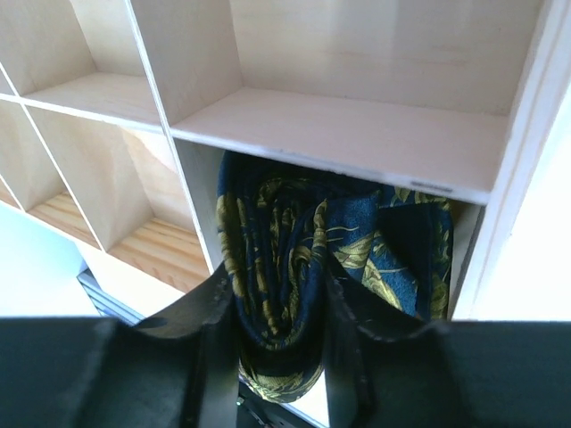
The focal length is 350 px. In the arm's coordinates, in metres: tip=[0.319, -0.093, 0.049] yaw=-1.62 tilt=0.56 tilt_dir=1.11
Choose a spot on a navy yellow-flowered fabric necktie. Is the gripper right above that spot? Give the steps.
Navy yellow-flowered fabric necktie: at (288, 218)
Where the gripper would land: (319, 213)
Gap right in the image ~ 0.003 m
Gap up in the image ~ 0.023 m
Image right, in the arm's axes = (cos(yaw), sin(yaw)) = (cos(-1.62), sin(-1.62)) = (-0.049, -0.999)
Image up, in the arm's axes = (-sin(yaw), cos(yaw)) = (0.999, -0.049)
Move = gap right * image right + gap up * image up = 0.003 * (-0.049, -0.999) + 0.023 * (0.999, -0.049) = (0.023, -0.004) m
Target = tip + move = (0.319, -0.093) + (0.023, -0.004) = (0.342, -0.097) m
Distance to move = sqrt(0.023**2 + (-0.004)**2) = 0.023 m
Lined up (within 0.02 m)? 0.023 >= 0.02, so no
